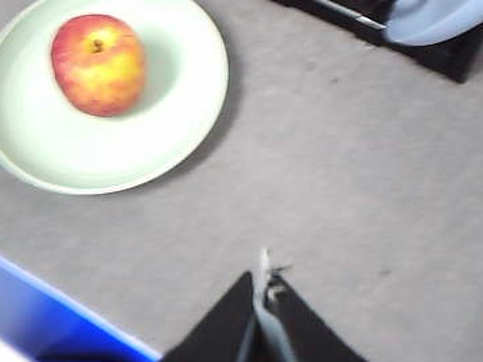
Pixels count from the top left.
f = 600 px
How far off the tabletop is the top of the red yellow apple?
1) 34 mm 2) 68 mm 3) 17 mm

2

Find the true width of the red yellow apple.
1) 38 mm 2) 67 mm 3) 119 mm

2

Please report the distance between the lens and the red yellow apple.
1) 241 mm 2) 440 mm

2

